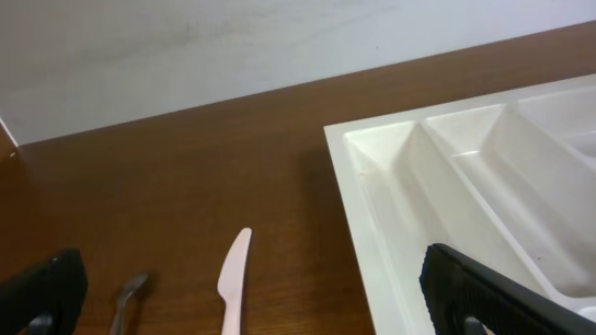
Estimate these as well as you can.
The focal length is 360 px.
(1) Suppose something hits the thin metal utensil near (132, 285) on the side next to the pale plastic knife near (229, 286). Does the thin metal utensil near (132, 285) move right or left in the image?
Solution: left
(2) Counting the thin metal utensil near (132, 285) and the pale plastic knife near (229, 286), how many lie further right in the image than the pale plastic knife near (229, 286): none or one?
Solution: none
